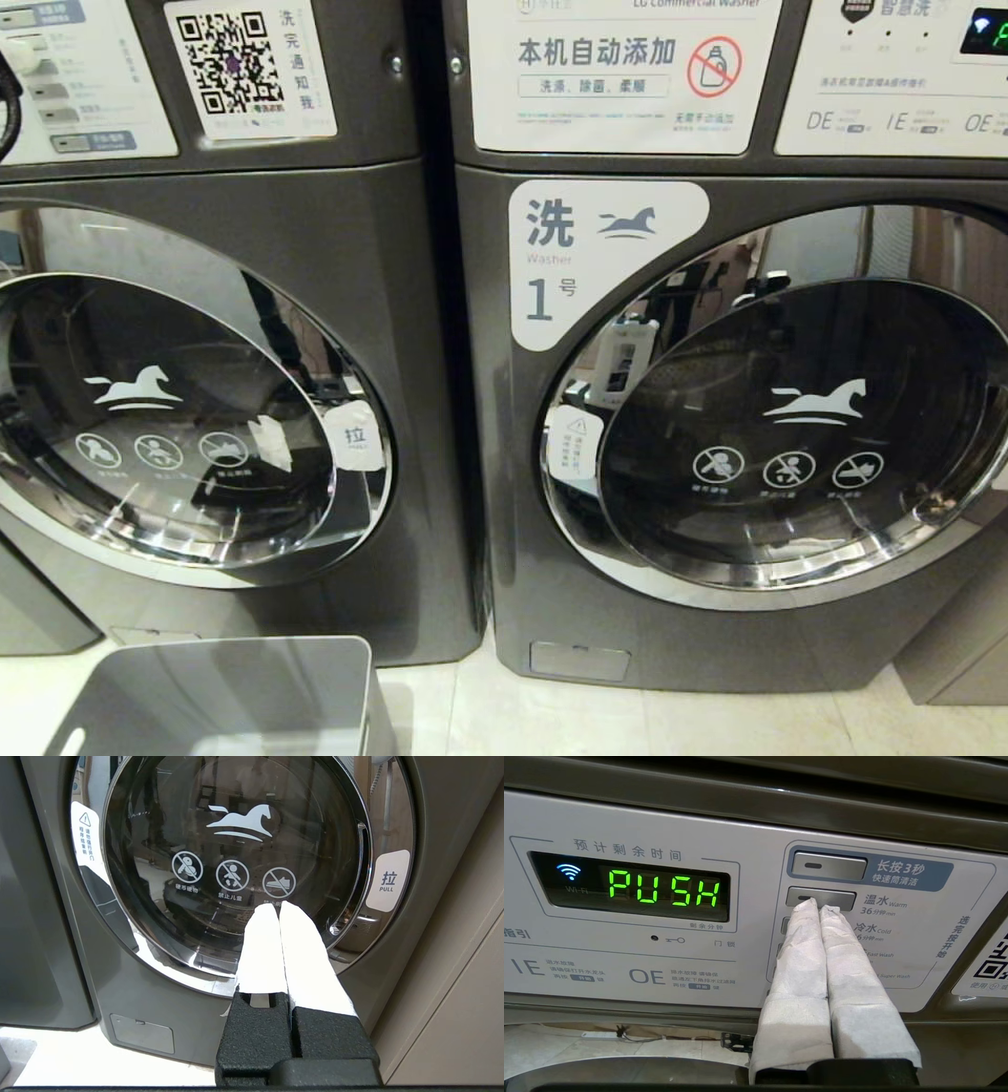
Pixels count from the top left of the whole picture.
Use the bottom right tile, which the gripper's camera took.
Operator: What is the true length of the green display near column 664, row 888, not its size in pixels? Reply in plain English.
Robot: Roughly 0.071 metres.
